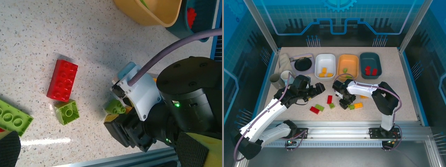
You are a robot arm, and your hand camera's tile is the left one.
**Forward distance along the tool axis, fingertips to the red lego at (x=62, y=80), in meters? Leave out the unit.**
0.163

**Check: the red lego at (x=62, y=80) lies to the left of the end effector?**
yes

